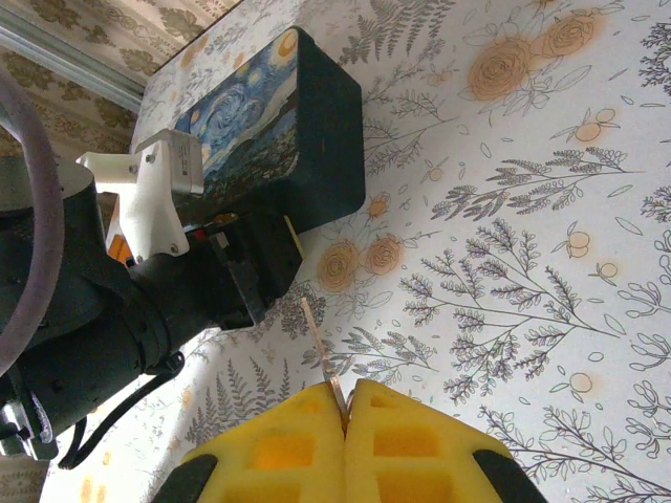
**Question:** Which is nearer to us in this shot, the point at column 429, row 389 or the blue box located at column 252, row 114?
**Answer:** The point at column 429, row 389.

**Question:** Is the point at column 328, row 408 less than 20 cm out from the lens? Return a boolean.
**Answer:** True

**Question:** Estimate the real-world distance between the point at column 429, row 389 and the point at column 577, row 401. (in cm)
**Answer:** 8 cm.

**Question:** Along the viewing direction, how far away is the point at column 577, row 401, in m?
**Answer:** 0.19 m.

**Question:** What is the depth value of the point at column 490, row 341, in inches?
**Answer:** 9 in.

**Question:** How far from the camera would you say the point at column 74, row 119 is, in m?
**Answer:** 0.72 m.

